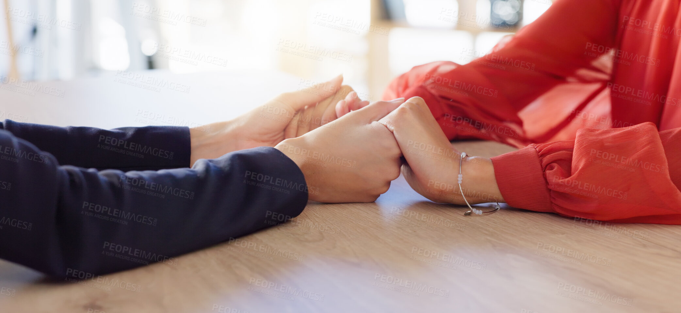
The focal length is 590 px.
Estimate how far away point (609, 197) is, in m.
0.615
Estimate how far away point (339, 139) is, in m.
0.685
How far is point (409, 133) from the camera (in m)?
0.676
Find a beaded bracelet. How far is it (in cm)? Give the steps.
Pixel: (464, 196)
Edges: (459, 158), (481, 214)
Span in pixels = sqrt((481 - 459)^2 + (214 - 158)^2) = 60 px
Real span ≈ 6.8 cm
Depth = focal length * real span / span in pixels = 590 * 6.8 / 60 = 66.9 cm
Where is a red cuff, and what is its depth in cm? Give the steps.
Pixel: (522, 179)
Edges: (507, 153), (541, 211)
Span in pixels = sqrt((541 - 507)^2 + (211 - 153)^2) = 67 px
Real span ≈ 7.5 cm
Depth = focal length * real span / span in pixels = 590 * 7.5 / 67 = 66.0 cm
